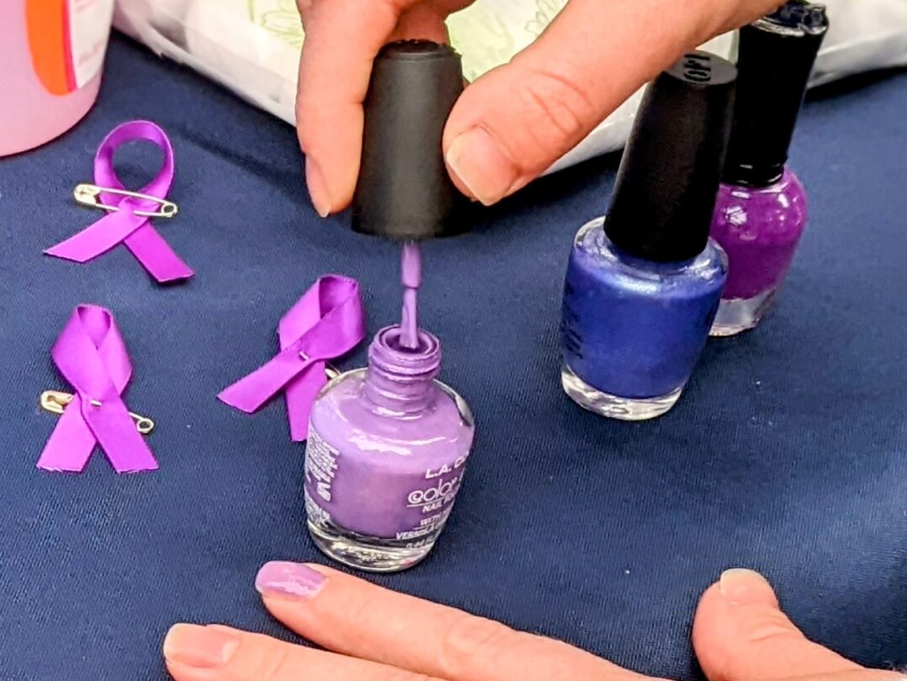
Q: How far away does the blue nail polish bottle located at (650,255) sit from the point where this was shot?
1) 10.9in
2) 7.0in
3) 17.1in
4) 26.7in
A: 4
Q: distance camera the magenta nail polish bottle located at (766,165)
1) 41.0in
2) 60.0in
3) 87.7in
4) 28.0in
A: 4
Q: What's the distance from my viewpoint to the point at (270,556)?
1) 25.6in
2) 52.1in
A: 1
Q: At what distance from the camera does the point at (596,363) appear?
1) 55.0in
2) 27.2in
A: 2
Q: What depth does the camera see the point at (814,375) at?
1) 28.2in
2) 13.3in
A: 1
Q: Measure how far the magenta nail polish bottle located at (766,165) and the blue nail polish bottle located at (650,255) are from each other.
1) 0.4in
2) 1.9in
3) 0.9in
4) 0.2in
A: 2
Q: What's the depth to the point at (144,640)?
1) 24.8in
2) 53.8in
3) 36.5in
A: 1
